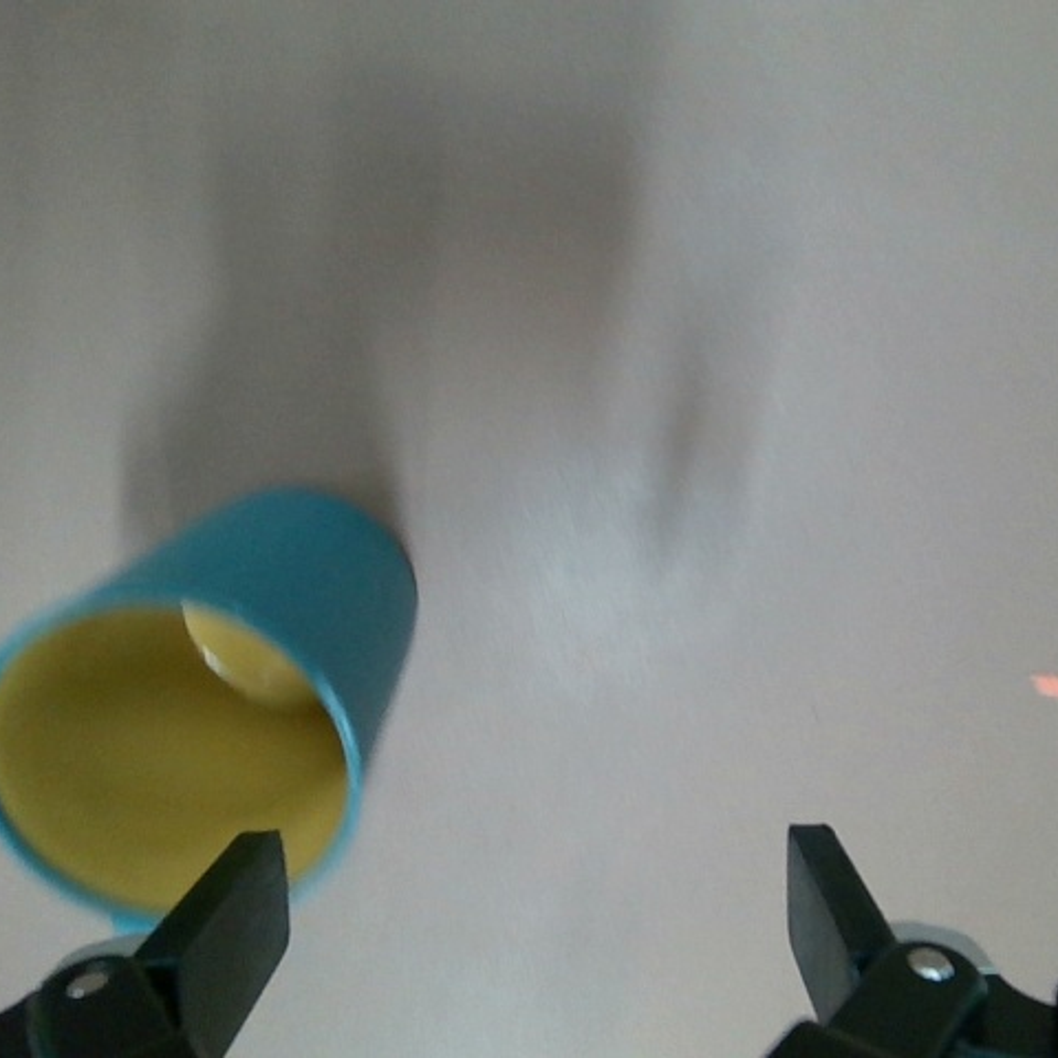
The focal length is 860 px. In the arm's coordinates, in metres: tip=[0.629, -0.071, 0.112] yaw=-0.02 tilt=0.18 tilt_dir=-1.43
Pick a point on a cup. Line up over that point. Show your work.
Cup: at (195, 704)
Going straight down, the gripper lands at: (544, 621)
Error right in the picture ≈ -0.102 m
Error up in the picture ≈ -0.014 m
Picture right, in the arm's axes = (cos(yaw), sin(yaw)) = (cos(-0.02), sin(-0.02)) = (1.000, -0.020)
Picture up, in the arm's axes = (-sin(yaw), cos(yaw)) = (0.020, 1.000)
Move = error right × picture right + error up × picture up = -0.102 × (1.000, -0.020) + (-0.014) × (0.020, 1.000) = (-0.102, -0.012) m
Target = tip + move = (0.629, -0.071) + (-0.102, -0.012) = (0.527, -0.083) m
Distance to move = √((-0.102)² + (-0.012)²) = 0.103 m
Already lined up (within 0.02 m)? 0.103 ≥ 0.02, so no
